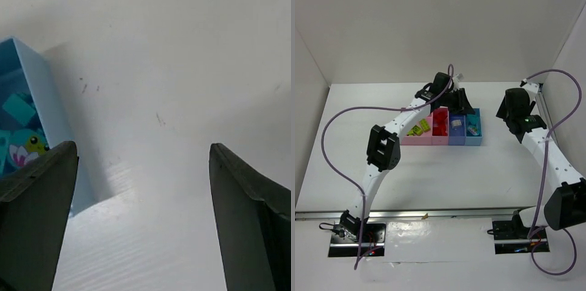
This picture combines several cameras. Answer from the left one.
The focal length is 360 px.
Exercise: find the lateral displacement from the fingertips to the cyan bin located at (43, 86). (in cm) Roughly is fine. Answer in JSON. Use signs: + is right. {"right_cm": -10}
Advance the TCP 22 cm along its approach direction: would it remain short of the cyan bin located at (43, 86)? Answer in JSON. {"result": false}
